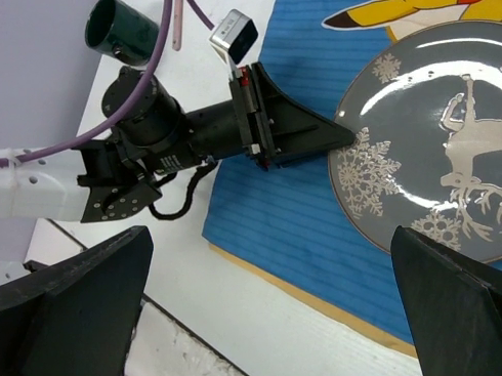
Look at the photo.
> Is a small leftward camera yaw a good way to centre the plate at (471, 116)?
no
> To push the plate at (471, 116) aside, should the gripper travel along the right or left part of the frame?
right
